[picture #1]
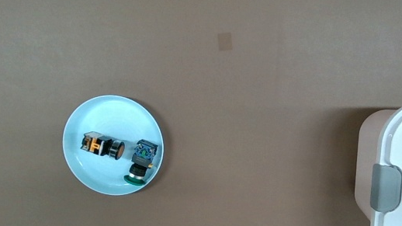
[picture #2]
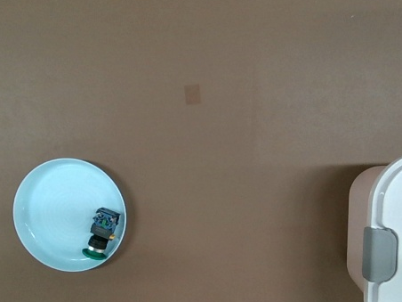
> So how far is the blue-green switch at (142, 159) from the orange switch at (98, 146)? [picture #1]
3.1 inches
